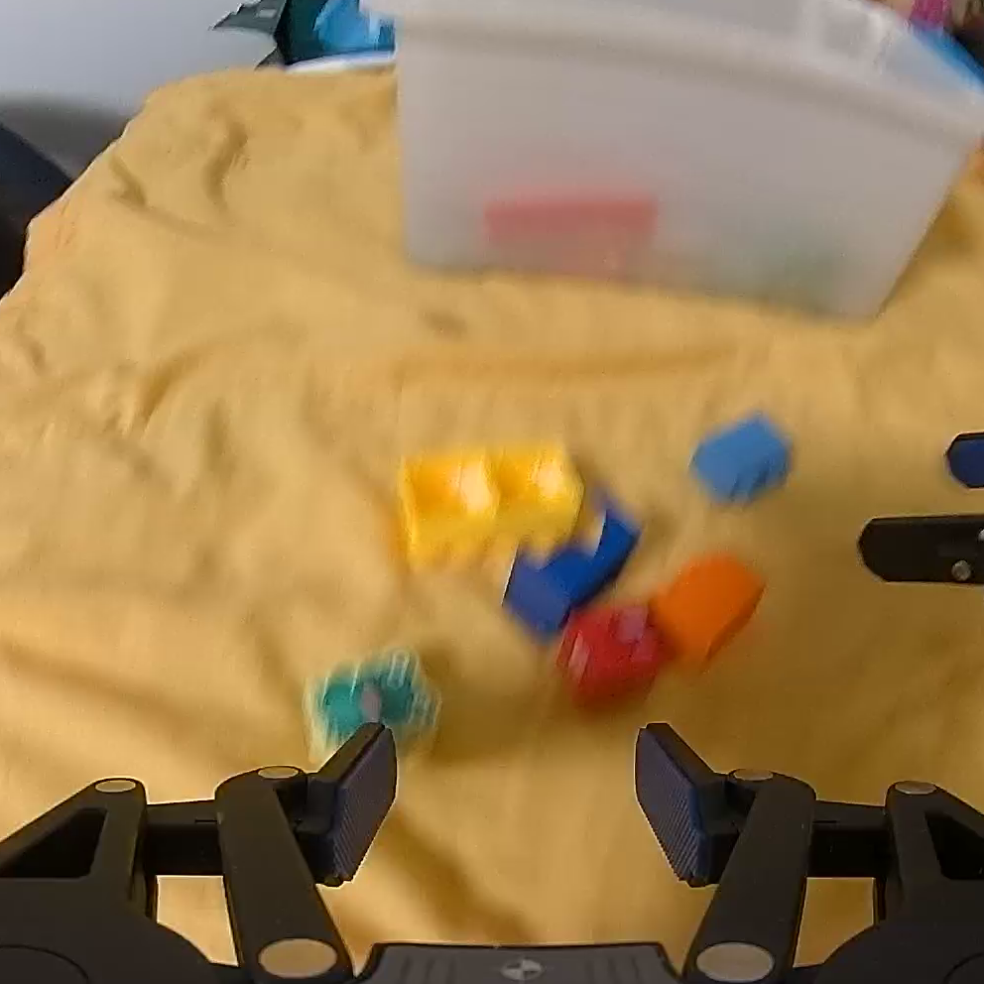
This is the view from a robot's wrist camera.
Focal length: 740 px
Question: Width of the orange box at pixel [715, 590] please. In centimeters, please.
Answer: About 2.2 centimeters

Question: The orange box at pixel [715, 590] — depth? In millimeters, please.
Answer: About 197 millimeters

